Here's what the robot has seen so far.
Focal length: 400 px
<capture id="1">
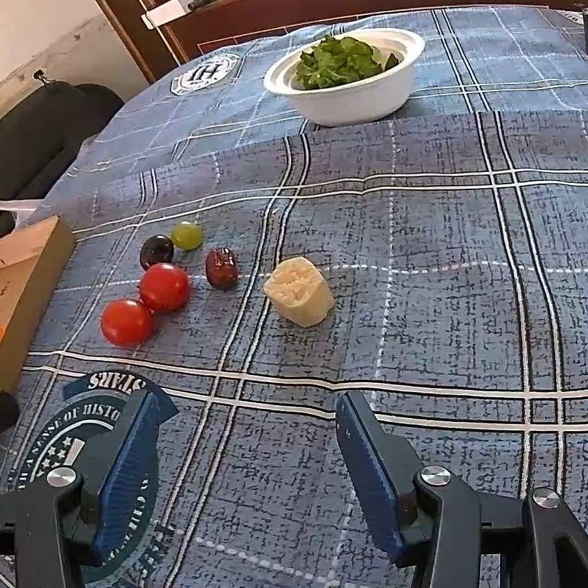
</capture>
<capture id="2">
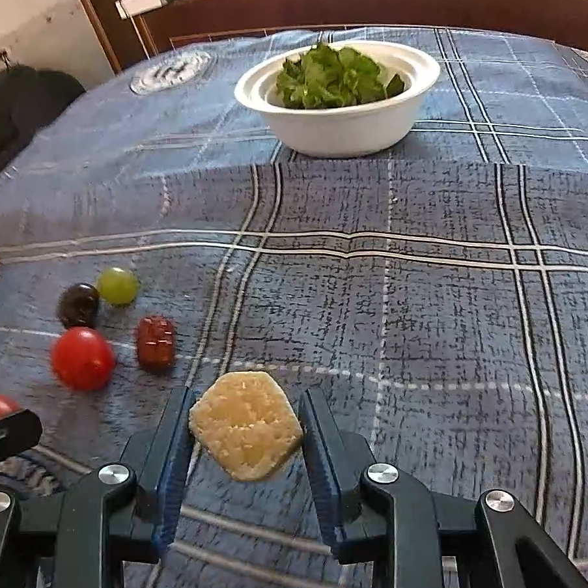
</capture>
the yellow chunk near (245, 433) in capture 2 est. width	1.0in
